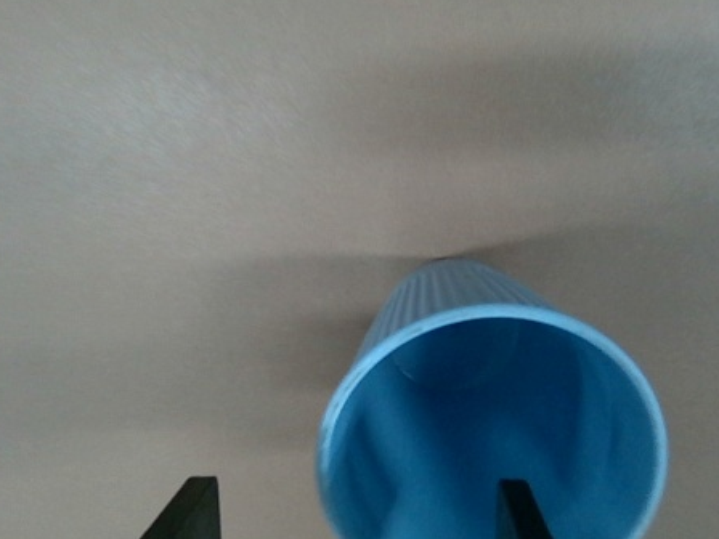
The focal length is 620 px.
sensor-to-point at column 501, row 409 distance:
218 mm
the point at column 628, row 223 distance from lens:
222 mm
the point at column 50, row 23 camera depth:
212 mm
the point at column 565, row 372 depth from viewpoint:
195 mm
